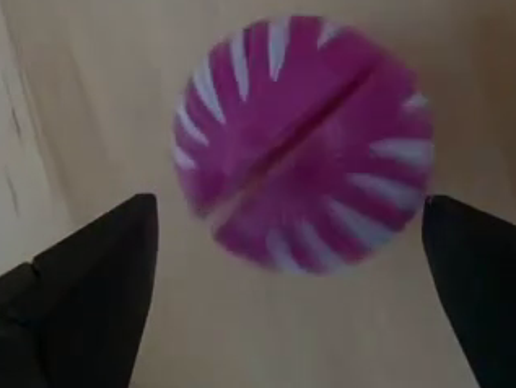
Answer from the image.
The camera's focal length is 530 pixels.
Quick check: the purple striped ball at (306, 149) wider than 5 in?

No.

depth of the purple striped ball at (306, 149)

Around 3.8 in.

